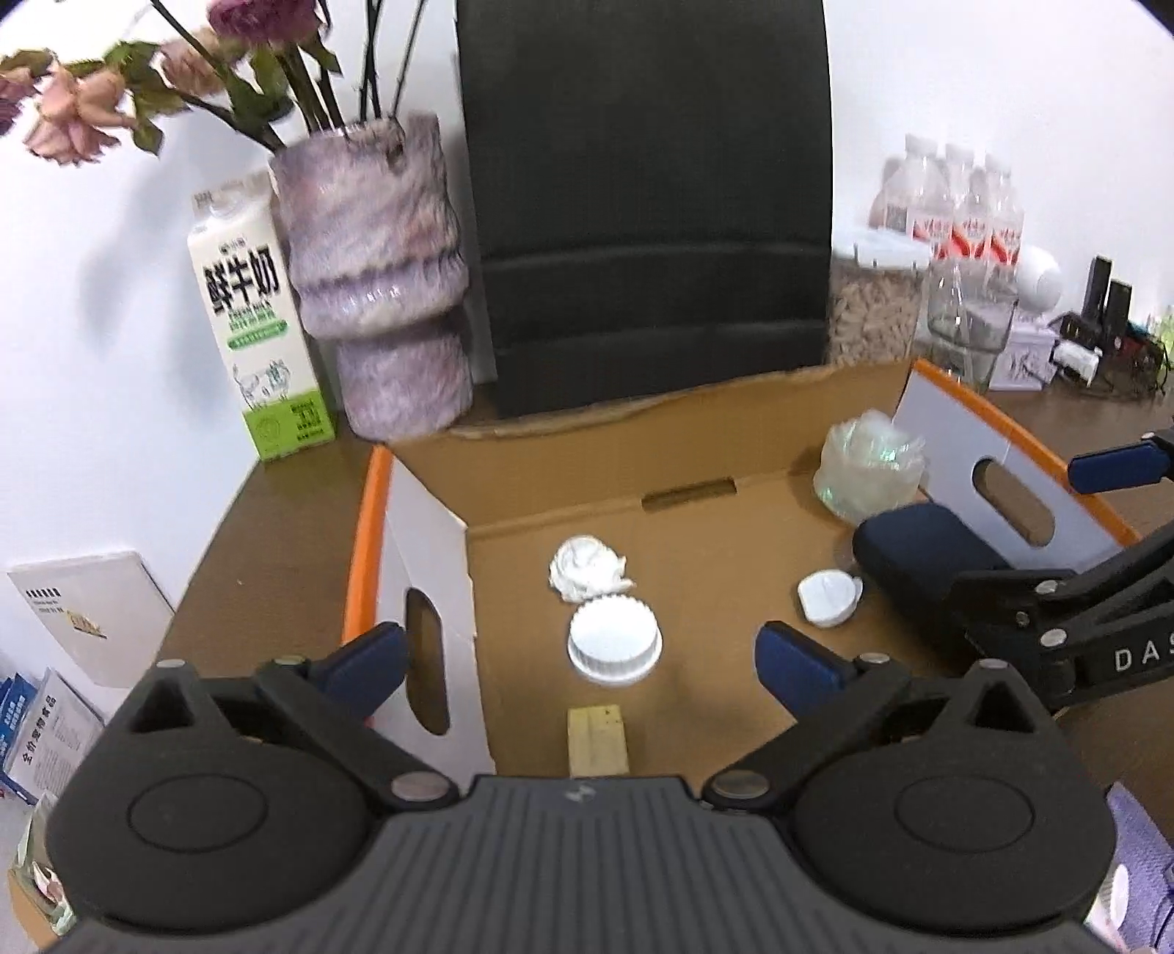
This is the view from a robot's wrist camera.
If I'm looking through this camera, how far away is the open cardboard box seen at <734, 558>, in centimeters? 27.9cm
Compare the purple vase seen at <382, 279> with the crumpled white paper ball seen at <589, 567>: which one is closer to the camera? the crumpled white paper ball
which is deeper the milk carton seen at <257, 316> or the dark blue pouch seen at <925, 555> the milk carton
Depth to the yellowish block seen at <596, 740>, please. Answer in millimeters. 192mm
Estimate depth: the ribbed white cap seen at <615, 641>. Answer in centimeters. 22.6cm
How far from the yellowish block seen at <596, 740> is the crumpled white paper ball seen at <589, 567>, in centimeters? 9.0cm
